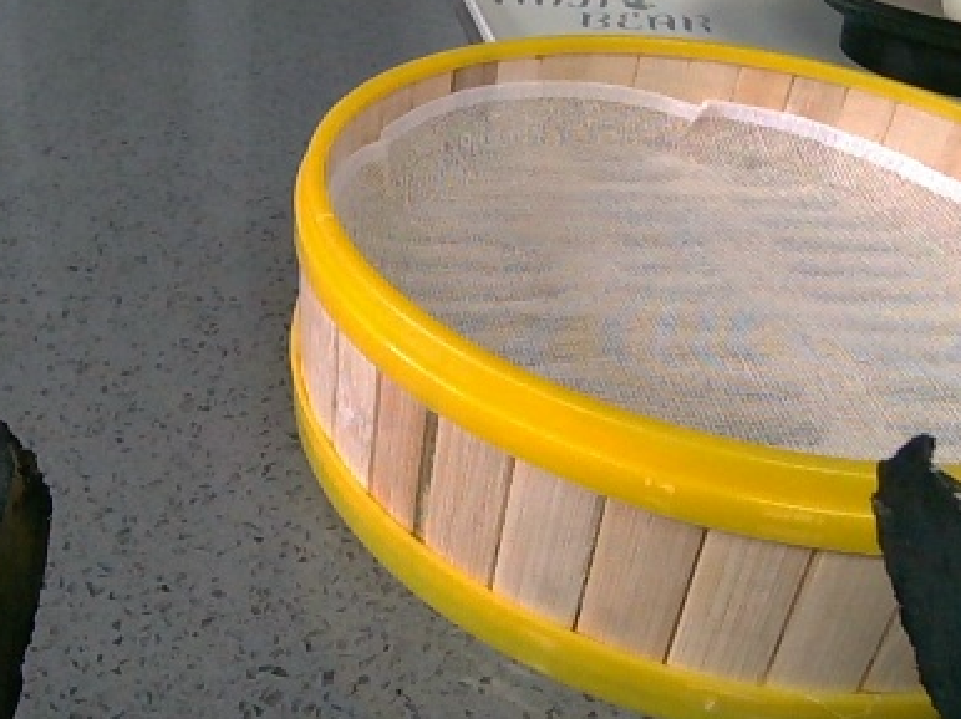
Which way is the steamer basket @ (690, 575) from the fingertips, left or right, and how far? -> right 5.0 cm
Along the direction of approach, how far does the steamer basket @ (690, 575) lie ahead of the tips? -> roughly 5.0 cm
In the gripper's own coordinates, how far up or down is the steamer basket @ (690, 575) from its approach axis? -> down 6.5 cm
